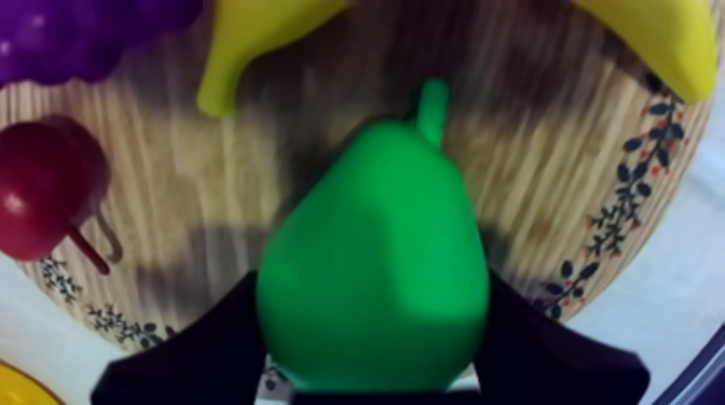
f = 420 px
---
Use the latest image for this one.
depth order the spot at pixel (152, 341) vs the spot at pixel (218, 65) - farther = The spot at pixel (152, 341)
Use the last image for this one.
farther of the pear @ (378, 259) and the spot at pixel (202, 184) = The spot at pixel (202, 184)
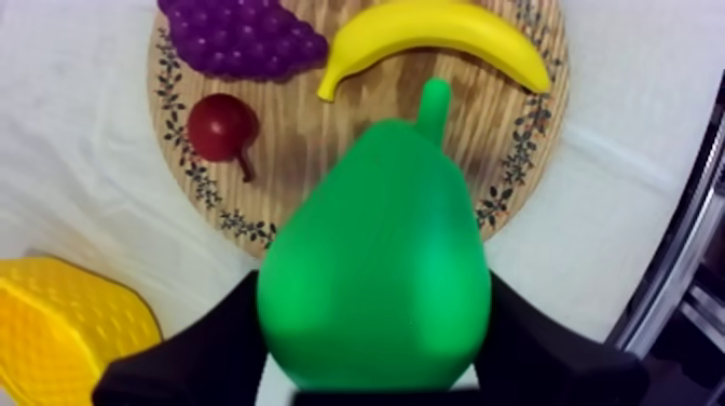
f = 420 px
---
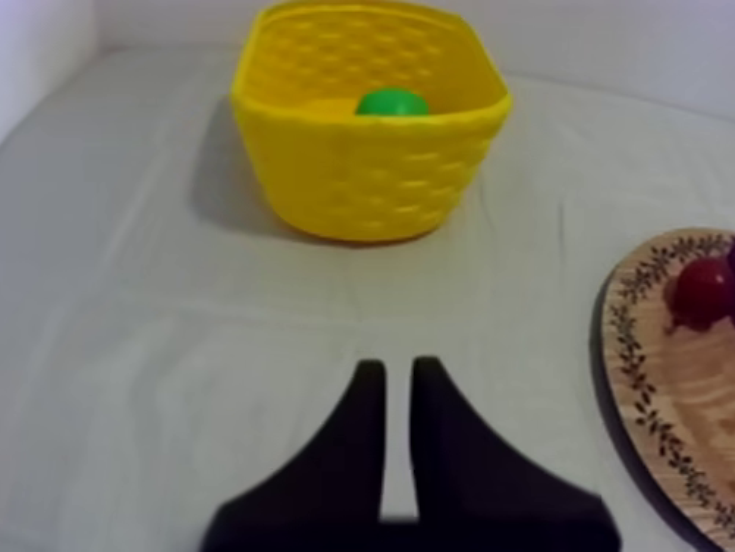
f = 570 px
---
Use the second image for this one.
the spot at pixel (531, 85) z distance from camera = 0.266 meters
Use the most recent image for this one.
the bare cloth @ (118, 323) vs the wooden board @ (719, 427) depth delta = 0.052 meters
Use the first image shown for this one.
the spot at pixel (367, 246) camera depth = 0.098 meters
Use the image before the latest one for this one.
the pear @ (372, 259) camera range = 0.098 meters
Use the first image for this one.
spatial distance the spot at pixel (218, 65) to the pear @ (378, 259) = 0.070 meters
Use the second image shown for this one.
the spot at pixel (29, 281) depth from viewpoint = 0.304 meters
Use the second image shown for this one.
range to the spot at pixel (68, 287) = 0.331 meters
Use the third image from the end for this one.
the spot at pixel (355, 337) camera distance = 0.094 meters
